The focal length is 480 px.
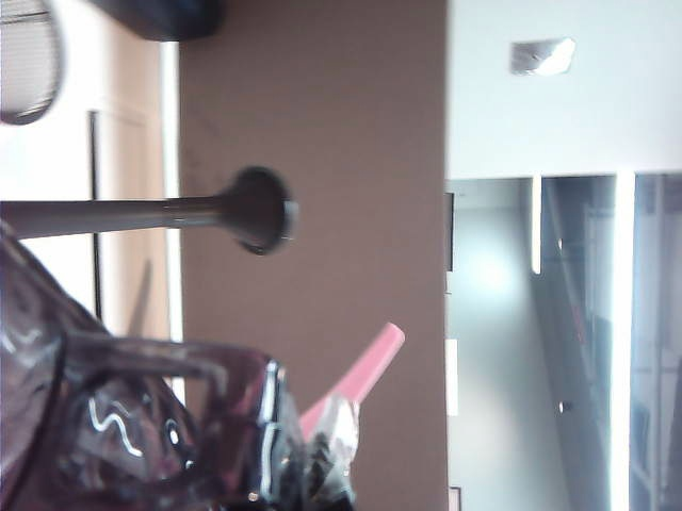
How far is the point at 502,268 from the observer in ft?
14.895

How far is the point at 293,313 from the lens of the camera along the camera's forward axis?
57.4 cm

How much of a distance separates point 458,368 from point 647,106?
122.36 inches

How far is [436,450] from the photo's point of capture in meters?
0.557

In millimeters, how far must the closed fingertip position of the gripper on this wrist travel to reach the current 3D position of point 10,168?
388

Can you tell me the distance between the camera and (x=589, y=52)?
2.038 metres

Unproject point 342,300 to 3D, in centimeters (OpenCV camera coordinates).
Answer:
(-0.5, 5.5, 56.2)

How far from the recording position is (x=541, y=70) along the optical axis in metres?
2.081

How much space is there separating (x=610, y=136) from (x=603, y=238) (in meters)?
2.521

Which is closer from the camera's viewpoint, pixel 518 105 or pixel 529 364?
pixel 518 105

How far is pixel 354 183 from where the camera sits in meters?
0.550

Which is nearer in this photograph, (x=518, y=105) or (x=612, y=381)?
(x=518, y=105)

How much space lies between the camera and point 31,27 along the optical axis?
0.284 m

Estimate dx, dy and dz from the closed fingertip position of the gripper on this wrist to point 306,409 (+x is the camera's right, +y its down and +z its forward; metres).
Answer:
(-0.040, 0.149, 0.484)

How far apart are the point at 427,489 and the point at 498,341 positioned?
425.1 cm

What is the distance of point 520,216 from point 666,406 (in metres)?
1.903

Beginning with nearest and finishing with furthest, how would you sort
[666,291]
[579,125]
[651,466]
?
[579,125] → [666,291] → [651,466]

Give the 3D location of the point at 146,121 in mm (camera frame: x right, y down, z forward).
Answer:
(-231, -152, 560)

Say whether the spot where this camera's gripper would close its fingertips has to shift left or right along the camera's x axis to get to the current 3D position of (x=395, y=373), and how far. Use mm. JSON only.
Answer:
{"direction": "right", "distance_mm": 65}

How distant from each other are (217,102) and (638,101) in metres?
2.059

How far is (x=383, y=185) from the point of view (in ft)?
1.786

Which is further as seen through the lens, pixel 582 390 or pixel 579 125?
pixel 582 390

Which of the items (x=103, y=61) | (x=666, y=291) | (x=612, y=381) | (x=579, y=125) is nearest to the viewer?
(x=103, y=61)

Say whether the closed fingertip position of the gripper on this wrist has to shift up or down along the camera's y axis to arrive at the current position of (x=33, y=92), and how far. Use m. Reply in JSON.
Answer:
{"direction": "up", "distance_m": 0.131}

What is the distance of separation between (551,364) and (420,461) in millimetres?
4391

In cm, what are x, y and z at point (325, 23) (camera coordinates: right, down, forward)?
(-2.4, -25.7, 54.4)

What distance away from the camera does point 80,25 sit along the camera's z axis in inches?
17.69
